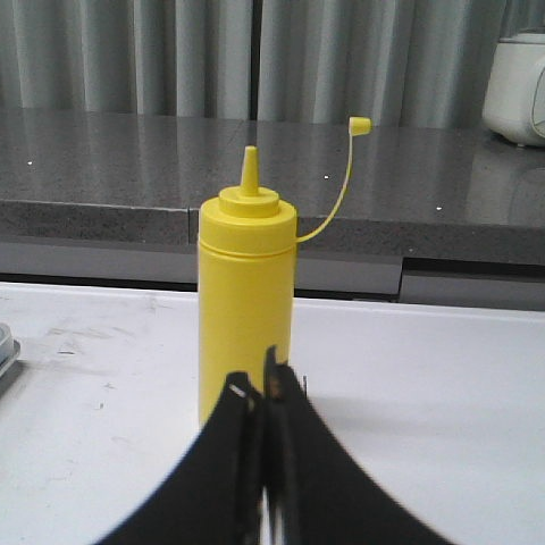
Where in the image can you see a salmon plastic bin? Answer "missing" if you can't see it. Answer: missing
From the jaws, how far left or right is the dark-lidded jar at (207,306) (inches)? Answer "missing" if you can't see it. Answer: missing
